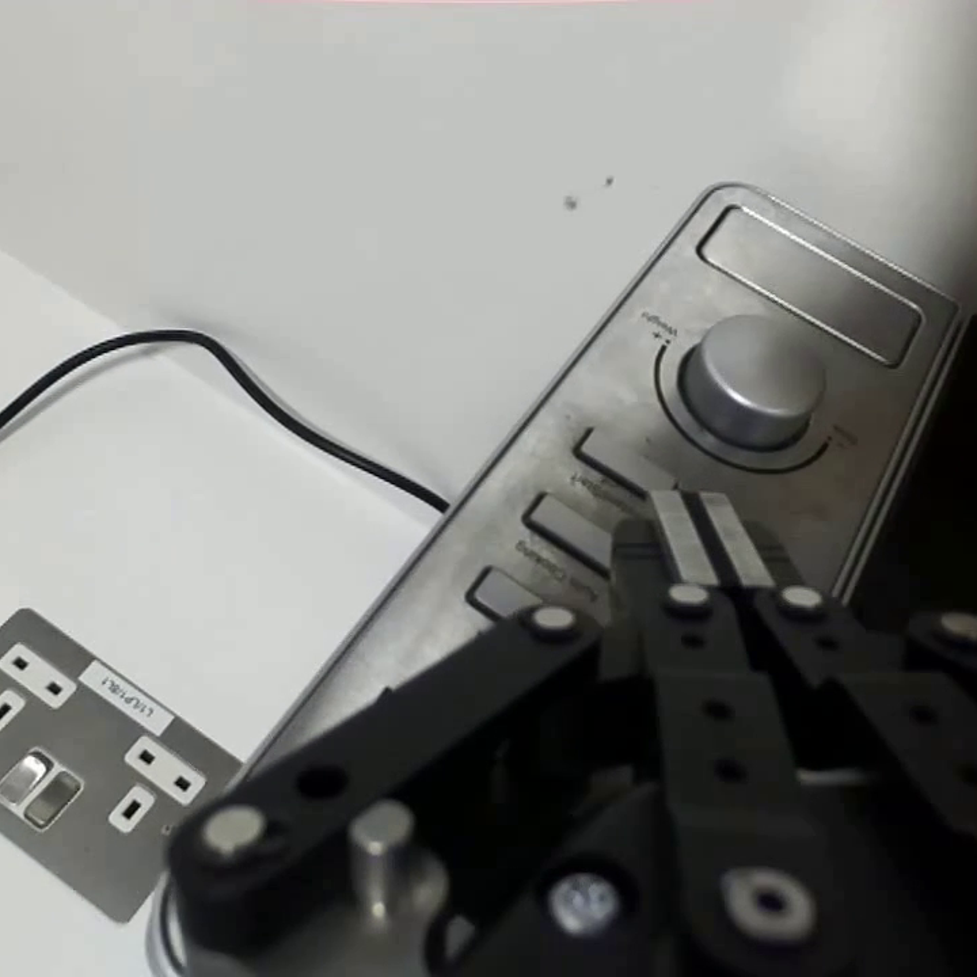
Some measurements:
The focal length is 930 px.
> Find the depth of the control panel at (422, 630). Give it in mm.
176 mm.
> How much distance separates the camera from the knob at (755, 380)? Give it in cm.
21 cm.
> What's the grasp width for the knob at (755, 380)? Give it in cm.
3 cm.
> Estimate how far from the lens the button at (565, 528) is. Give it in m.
0.19 m.
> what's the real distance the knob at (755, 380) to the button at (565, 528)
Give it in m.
0.06 m.
